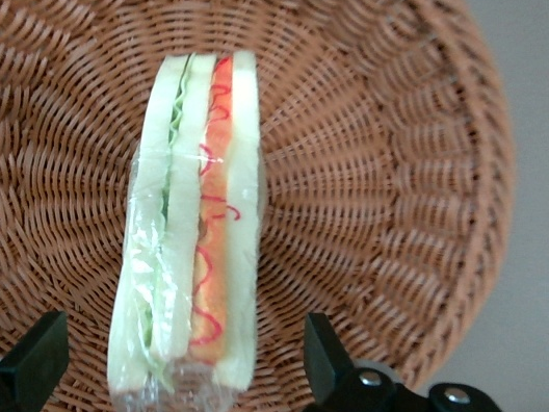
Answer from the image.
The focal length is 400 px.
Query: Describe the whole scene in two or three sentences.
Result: A sandwich in clear plastic wrap lies in a round, brown woven basket, with white bread, a green layer and an orange-red filling with red squiggles showing. Two black gripper fingers reach in from the bottom of the view. A plain grey surface is visible beyond the basket on the right.
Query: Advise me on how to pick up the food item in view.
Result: Grip it gently across its narrow sides so the soft-looking bread isn't squashed and the clear wrap doesn't tear.
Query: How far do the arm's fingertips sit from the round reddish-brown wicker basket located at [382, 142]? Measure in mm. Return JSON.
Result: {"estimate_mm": 142}
